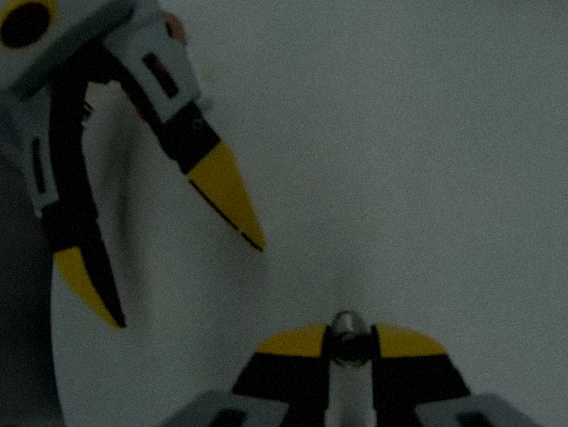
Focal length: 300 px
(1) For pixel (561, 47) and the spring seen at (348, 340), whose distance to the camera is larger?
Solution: pixel (561, 47)
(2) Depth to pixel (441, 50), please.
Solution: approx. 18.8 cm
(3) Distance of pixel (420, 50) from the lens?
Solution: approx. 19.0 cm
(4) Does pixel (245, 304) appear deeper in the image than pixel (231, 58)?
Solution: no
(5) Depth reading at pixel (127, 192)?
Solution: approx. 19.3 cm
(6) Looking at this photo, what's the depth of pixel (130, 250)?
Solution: approx. 18.4 cm
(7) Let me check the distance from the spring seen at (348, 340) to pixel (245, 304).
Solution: approx. 7.6 cm
